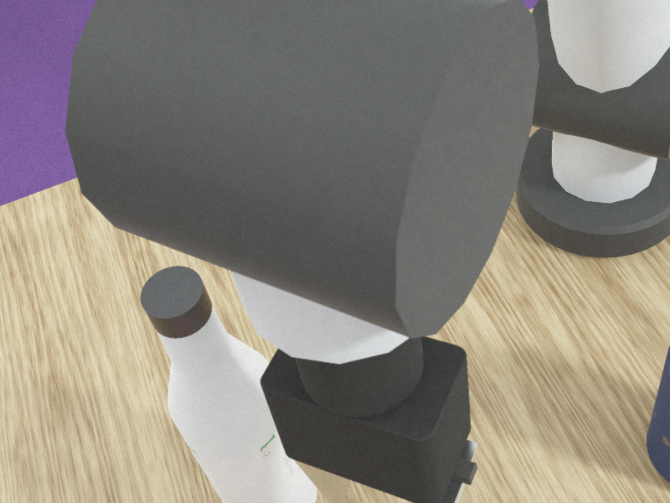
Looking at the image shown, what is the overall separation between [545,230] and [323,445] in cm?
35.4

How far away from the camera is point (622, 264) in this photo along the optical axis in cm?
67.4

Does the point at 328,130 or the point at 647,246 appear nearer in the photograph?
the point at 328,130

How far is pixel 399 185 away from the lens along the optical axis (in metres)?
0.214

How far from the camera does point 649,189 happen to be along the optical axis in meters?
0.669

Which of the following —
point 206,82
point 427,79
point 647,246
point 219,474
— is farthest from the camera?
point 647,246

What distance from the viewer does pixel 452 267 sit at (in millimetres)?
264

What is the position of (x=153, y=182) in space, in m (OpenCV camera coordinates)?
(-0.050, -0.019, 0.253)

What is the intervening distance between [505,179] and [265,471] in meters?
0.290

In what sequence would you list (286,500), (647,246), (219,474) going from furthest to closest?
(647,246), (286,500), (219,474)

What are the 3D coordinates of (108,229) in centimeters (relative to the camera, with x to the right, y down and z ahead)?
(-19.2, -1.9, 77.5)

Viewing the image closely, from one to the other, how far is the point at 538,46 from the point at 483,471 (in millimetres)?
277

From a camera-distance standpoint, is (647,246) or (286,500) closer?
(286,500)

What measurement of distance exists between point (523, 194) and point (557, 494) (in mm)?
227

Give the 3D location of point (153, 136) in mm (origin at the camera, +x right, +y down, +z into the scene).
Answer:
(-49, -31, 246)

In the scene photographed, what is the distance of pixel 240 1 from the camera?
0.792 feet

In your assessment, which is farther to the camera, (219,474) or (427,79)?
(219,474)

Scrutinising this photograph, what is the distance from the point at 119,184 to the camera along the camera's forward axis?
261 millimetres

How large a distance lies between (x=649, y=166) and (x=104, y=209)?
479 millimetres

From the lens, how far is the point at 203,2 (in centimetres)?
24.4

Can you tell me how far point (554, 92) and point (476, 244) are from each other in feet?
1.140

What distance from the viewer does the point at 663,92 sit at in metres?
0.560

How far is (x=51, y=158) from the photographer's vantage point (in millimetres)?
1997
